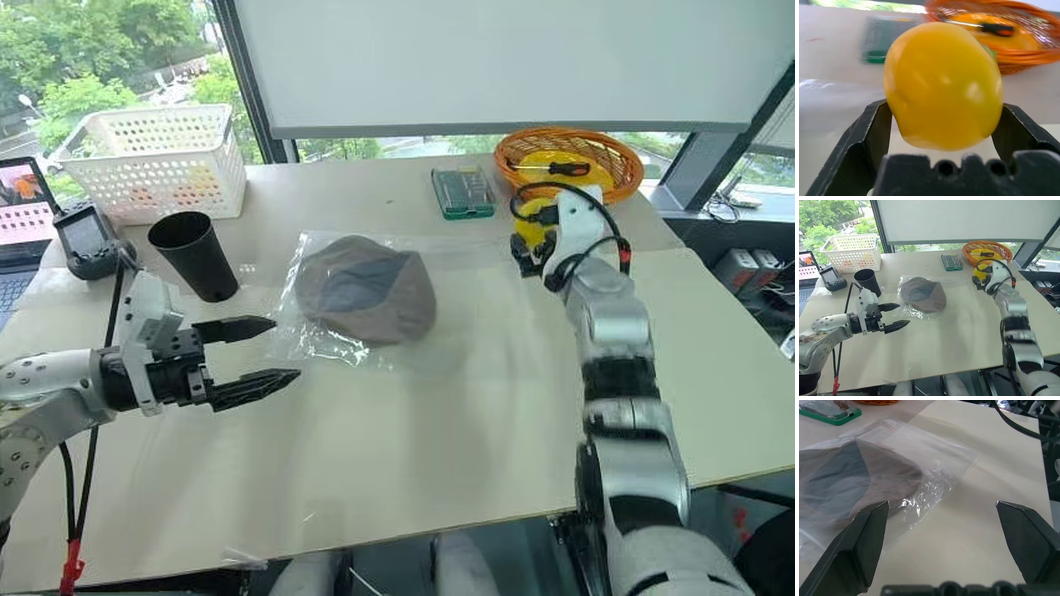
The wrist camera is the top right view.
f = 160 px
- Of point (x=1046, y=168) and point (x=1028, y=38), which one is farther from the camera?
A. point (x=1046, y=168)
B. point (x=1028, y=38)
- B.
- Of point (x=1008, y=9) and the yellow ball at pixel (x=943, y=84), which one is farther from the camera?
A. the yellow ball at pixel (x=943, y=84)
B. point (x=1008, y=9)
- B.
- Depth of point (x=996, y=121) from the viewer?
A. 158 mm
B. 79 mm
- B.
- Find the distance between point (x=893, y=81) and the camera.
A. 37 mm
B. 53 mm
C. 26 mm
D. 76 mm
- D.
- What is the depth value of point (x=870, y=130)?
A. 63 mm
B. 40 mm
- A.
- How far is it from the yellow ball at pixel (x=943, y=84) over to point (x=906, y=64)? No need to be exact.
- 19 mm
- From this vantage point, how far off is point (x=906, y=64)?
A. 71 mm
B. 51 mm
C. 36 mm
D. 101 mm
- A.
